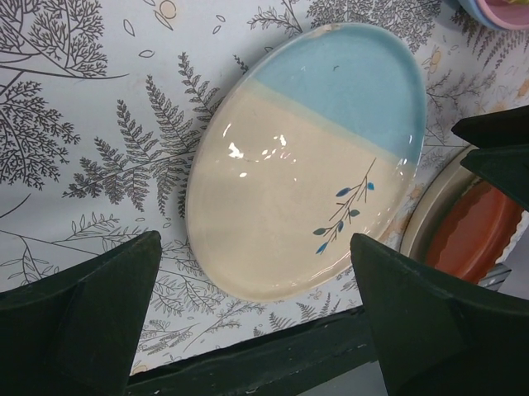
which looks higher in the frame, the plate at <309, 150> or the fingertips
the plate at <309, 150>
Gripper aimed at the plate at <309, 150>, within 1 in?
nope
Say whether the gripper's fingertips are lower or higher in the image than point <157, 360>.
higher
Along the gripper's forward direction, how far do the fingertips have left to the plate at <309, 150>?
approximately 3.3 in
